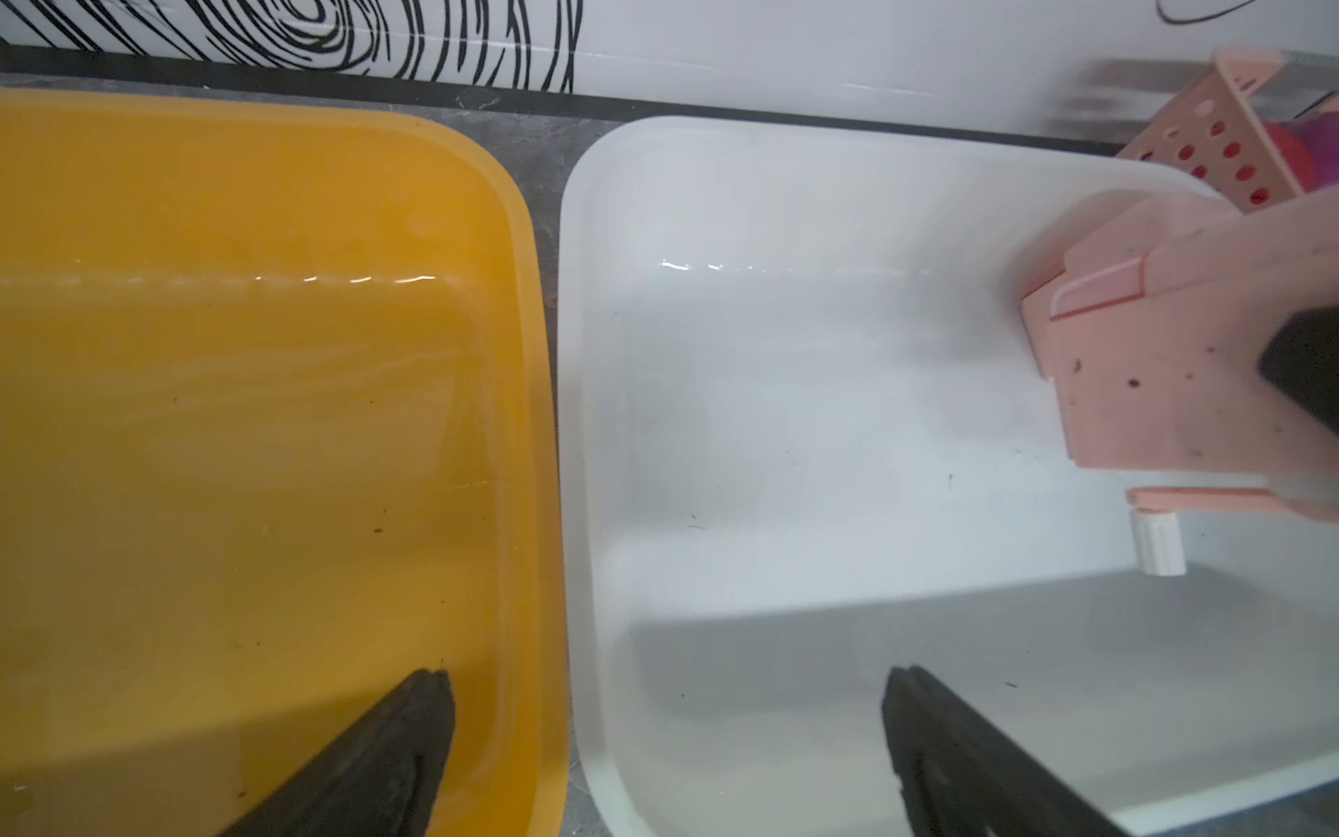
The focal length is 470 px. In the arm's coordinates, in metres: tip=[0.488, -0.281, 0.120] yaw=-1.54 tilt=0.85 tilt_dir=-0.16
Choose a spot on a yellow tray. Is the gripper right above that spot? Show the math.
Yellow tray: at (281, 469)
Where the gripper would land: (612, 649)
Offset right in the picture ≈ -0.136 m
Offset up in the picture ≈ 0.065 m
Picture right, in the arm's axes = (cos(yaw), sin(yaw)) = (cos(-1.54), sin(-1.54)) = (0.031, -1.000)
Picture up, in the arm's axes = (-sin(yaw), cos(yaw)) = (1.000, 0.031)
Move = offset right × picture right + offset up × picture up = -0.136 × (0.031, -1.000) + 0.065 × (1.000, 0.031) = (0.061, 0.138) m
Target = tip + move = (0.488, -0.281) + (0.061, 0.138) = (0.549, -0.143) m
Distance to move = √(0.061² + 0.138²) = 0.151 m
Lined up (within 0.02 m)? 0.151 ≥ 0.02, so no
